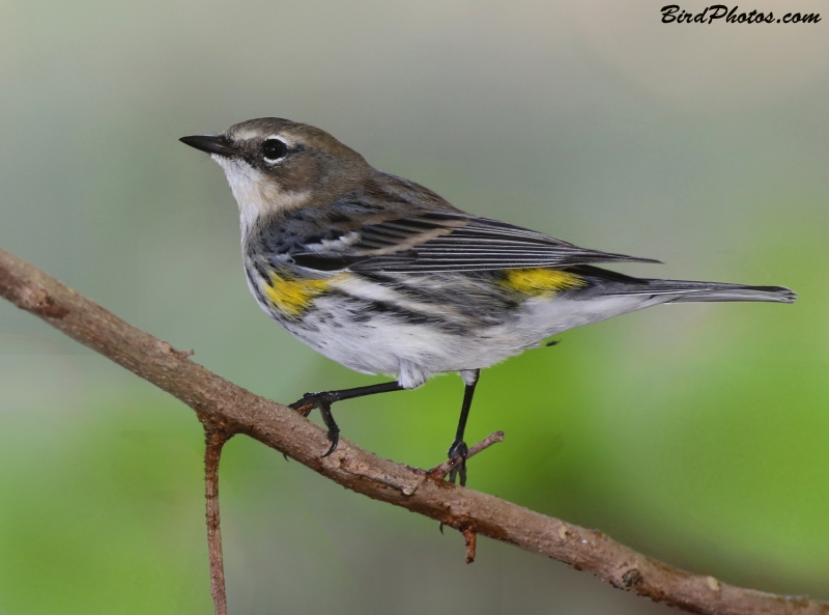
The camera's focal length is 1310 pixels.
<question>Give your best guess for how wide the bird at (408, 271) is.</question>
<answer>0.059 m.</answer>
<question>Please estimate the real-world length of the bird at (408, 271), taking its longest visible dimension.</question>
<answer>0.132 m.</answer>
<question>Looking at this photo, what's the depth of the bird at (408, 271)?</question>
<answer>0.276 m.</answer>
